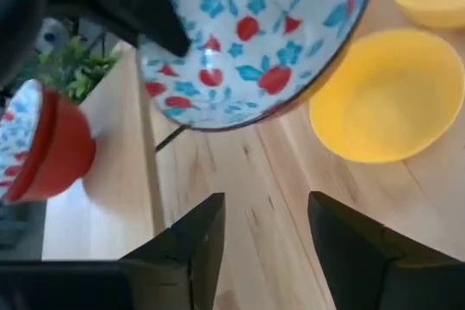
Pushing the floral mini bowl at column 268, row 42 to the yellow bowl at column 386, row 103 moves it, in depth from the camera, farther
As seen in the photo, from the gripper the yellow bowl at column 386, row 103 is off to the right.
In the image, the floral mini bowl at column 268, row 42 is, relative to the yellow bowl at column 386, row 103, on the left.
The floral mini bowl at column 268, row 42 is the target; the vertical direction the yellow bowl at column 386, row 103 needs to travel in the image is up.
